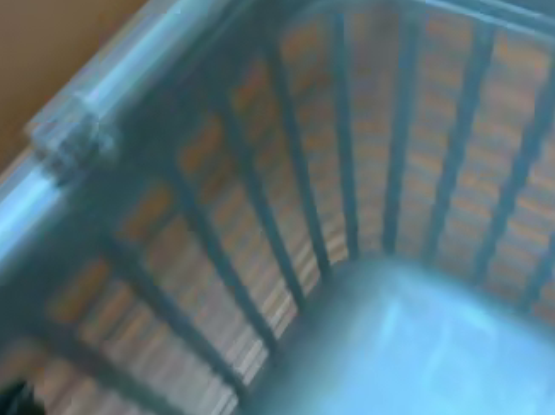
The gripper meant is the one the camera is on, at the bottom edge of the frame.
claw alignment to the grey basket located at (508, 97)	3.5 in to the right and 0.3 in up.
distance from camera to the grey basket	9.9 in.
